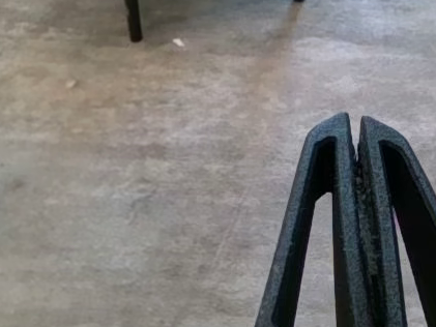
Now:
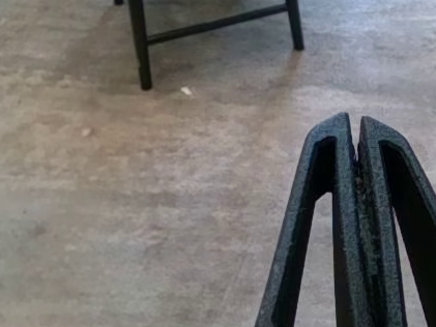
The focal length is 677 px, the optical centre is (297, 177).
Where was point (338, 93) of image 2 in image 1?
[340, 44]
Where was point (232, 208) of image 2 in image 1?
[226, 160]
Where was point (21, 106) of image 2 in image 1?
[1, 58]
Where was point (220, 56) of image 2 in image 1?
[214, 8]
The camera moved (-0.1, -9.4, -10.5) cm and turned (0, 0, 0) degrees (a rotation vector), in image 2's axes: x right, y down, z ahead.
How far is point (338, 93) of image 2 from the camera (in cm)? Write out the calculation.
In image 1: (340, 44)
Lens distortion: small
With the camera's turn undone = (340, 44) rotated by (0, 0, 0) degrees = (340, 44)
Disparity in y = 44 - 93 = -49 px
Pixels from centre = 44 - 177 = -133 px
Depth = (focal length · move down - pixels from centre · move ahead) / disparity = (677 · (-9.4) - (-133) · (-10.5)) / (-49) = (-6363.8 - 1396.5) / (-49) = -7760.3 / (-49) = 158.4 cm
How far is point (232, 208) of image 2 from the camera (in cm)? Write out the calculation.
In image 1: (226, 160)
Lens distortion: small
With the camera's turn undone = (226, 160) rotated by (0, 0, 0) degrees = (226, 160)
Disparity in y = 160 - 208 = -48 px
Pixels from centre = 160 - 177 = -17 px
Depth = (focal length · move down - pixels from centre · move ahead) / disparity = (677 · (-9.4) - (-17) · (-10.5)) / (-48) = (-6363.8 - 178.5) / (-48) = -6542.3 / (-48) = 136.3 cm
